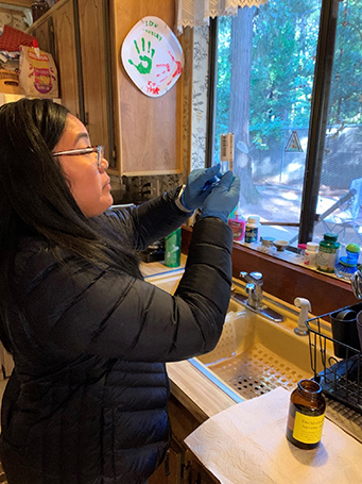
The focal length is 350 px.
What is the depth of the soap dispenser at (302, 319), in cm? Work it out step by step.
Endpoints: (302, 297), (302, 335)
Real size ≈ 12.9 cm
Apparent size = 335 − 297 = 38 px
Depth = focal length × real size / apparent size = 350 × 12.9 / 38 = 118.8 cm
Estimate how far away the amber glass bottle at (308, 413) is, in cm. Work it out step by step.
Endpoints: (311, 379), (302, 448)
Real size ≈ 14.1 cm
Apparent size = √((311 − 302)² + (448 − 379)²) = 70 px
Depth = focal length × real size / apparent size = 350 × 14.1 / 70 = 70.5 cm
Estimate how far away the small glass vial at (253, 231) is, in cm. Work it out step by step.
Endpoints: (253, 215), (251, 243)
Real size ≈ 12.6 cm
Apparent size = √((253 − 251)² + (243 − 215)²) = 28 px
Depth = focal length × real size / apparent size = 350 × 12.6 / 28 = 157.5 cm
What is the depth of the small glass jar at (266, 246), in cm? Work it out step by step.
Endpoints: (269, 237), (269, 255)
Real size ≈ 7.7 cm
Apparent size = 255 − 237 = 18 px
Depth = focal length × real size / apparent size = 350 × 7.7 / 18 = 149.7 cm
